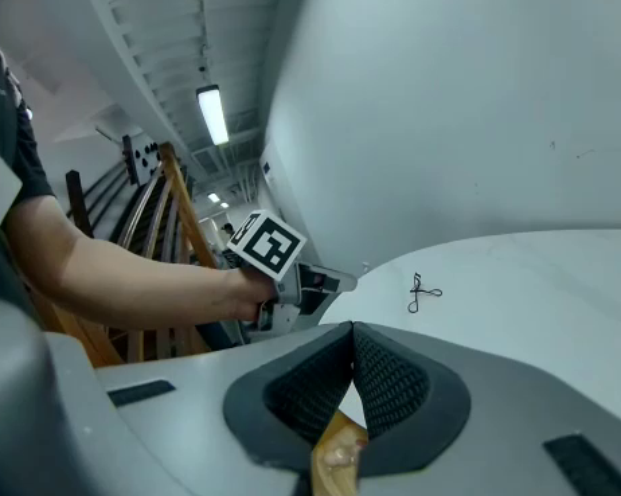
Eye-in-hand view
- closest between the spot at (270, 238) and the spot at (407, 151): the spot at (270, 238)
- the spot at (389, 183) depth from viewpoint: 86.2 centimeters
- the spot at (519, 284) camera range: 25.3 centimeters
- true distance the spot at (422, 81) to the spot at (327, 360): 76.6 centimeters
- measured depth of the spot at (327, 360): 9.0 centimeters
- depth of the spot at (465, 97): 36.4 centimeters
